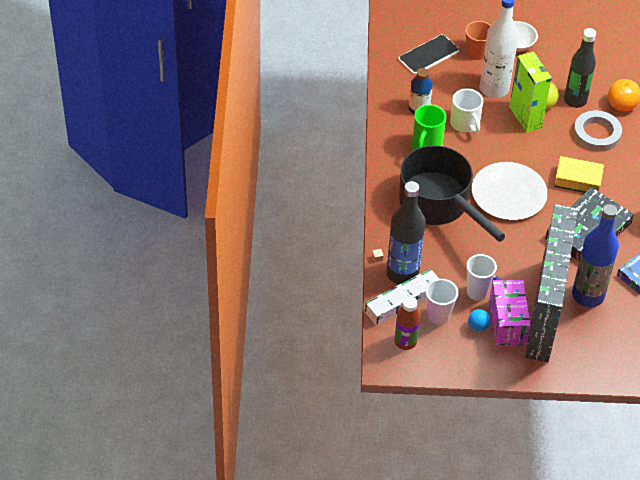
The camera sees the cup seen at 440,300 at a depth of 3.66 m.
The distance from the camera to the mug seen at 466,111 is 3.96 m.
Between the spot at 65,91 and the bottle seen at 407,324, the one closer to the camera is the bottle seen at 407,324.
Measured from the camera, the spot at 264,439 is 4.41 m away.
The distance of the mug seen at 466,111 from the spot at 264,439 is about 1.09 m.
